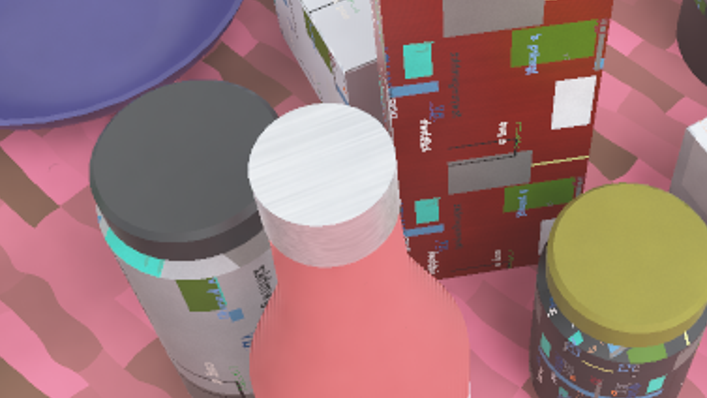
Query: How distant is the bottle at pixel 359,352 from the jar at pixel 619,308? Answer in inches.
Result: 4.6 inches.
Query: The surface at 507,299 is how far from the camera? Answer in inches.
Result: 18.0 inches.
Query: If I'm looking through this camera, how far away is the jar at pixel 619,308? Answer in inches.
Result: 13.6 inches.
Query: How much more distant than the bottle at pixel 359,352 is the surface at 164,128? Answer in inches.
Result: 3.0 inches.
